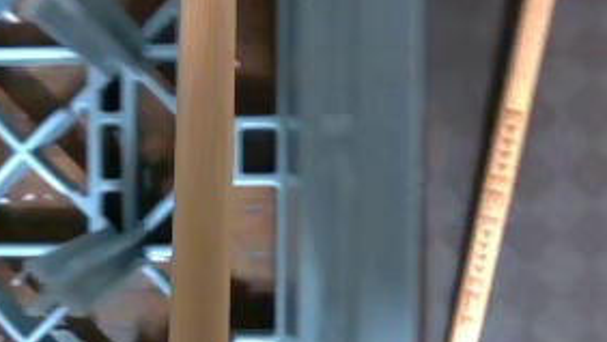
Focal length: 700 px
Operator: What is the Euclidean distance between the spot at <67, 263> and the spot at <468, 37> in m?
Robot: 0.134
Operator: What is the Euclidean distance between the spot at <446, 80> and the spot at <274, 9> in m?
Robot: 0.053
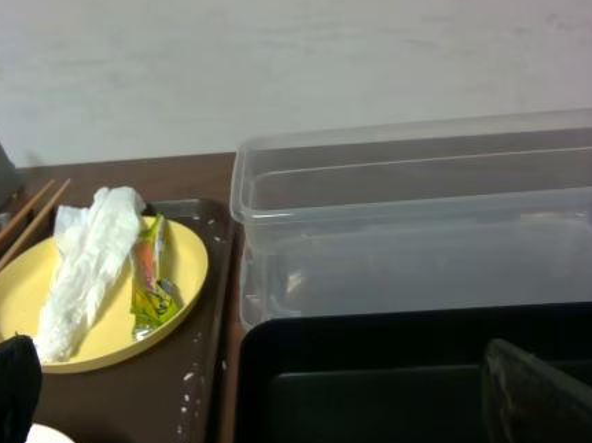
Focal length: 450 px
Operator: What is the Euclidean distance between the spot at <331, 324> and the spot at <359, 423> in m?
Robot: 0.058
Operator: What is the Euclidean distance between the spot at <381, 73> and the spot at <132, 58> in m?
Robot: 0.315
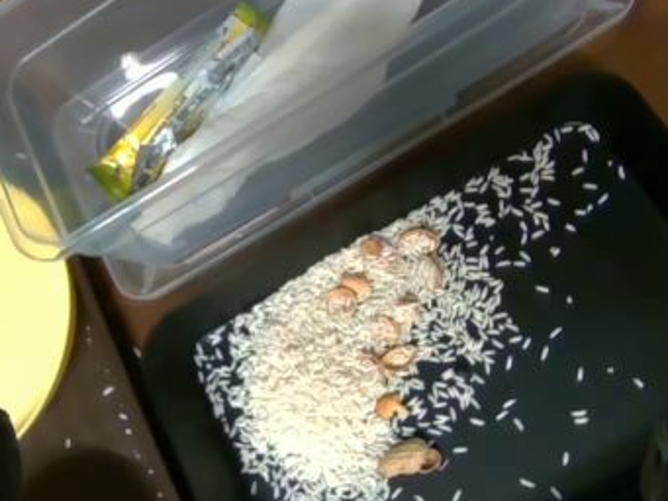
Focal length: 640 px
Operator: What is the Euclidean distance between the spot at <371, 488> and the spot at <386, 443> in m?
Robot: 0.023
Operator: What is the Euclidean distance between the spot at <578, 409> and the spot at <426, 114> in m?
Robot: 0.165
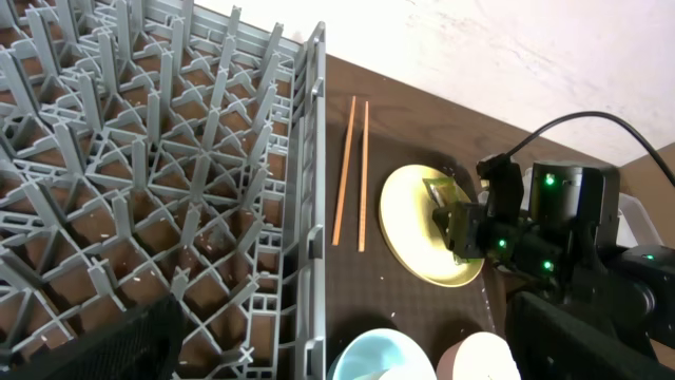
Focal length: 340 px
Operator: What is the Euclidean distance between the spot at <455, 99> and the spot at <138, 310> in m?
Robot: 0.702
Operator: What is the Euclidean distance between the spot at <601, 279> and the spot at <101, 138> in m?
Robot: 0.485
